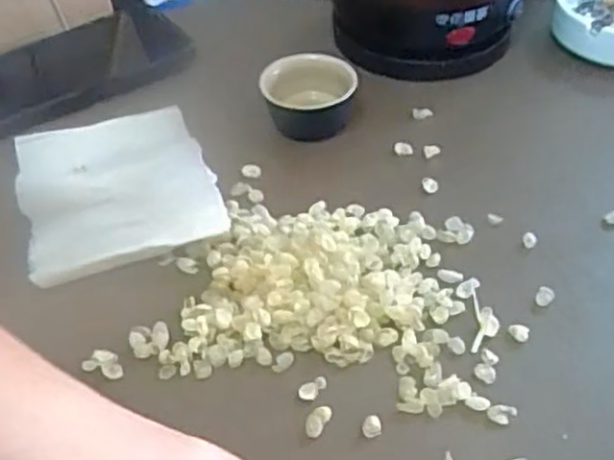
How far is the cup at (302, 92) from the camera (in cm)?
46.9
